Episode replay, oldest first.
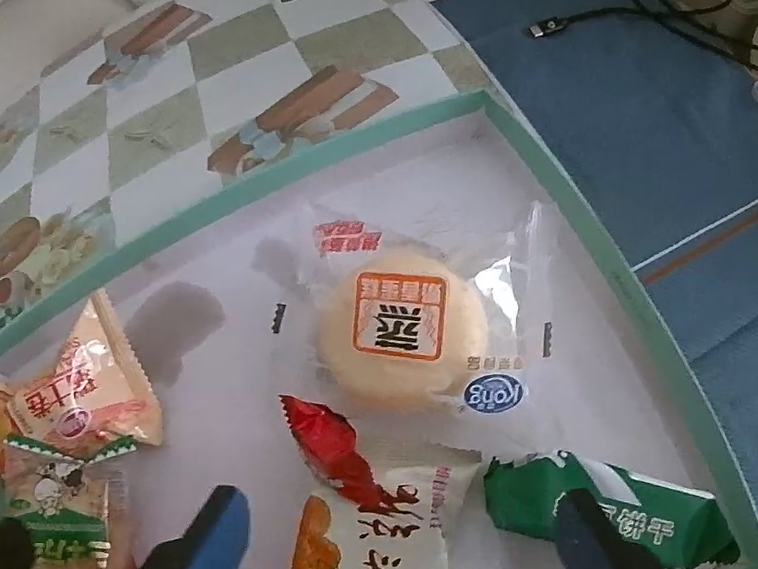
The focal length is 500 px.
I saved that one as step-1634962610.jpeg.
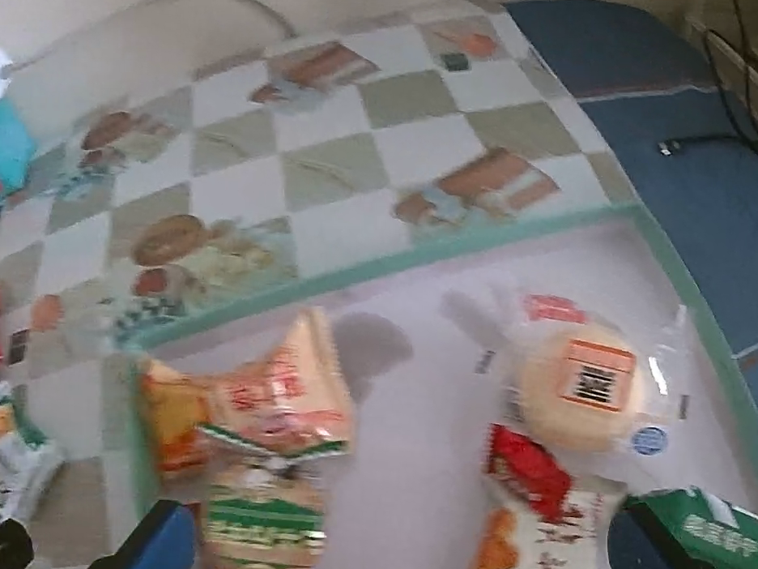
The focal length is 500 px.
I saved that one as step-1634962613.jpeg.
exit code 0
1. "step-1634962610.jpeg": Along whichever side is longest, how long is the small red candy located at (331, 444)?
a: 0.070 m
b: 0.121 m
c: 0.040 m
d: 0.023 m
c: 0.040 m
